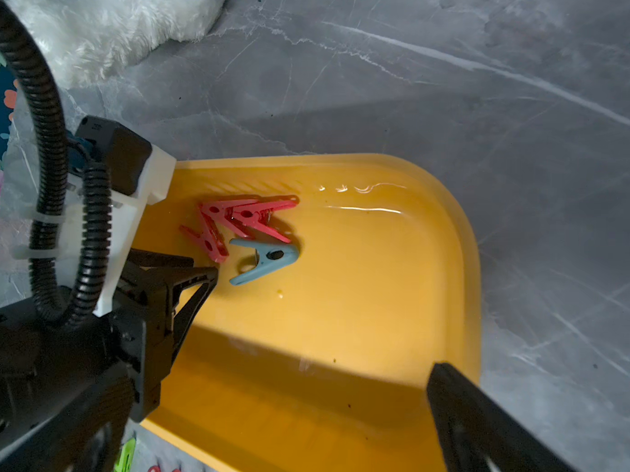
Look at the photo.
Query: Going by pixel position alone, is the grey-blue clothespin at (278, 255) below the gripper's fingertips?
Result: no
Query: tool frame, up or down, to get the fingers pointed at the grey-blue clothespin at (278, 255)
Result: down
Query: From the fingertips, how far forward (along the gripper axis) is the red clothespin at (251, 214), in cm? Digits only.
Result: 14.2
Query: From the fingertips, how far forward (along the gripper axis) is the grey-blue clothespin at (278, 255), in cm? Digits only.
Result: 12.1
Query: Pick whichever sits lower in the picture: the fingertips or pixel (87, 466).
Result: pixel (87, 466)
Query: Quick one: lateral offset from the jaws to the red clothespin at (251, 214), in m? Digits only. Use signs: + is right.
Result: -0.017
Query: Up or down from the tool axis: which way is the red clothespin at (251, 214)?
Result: down
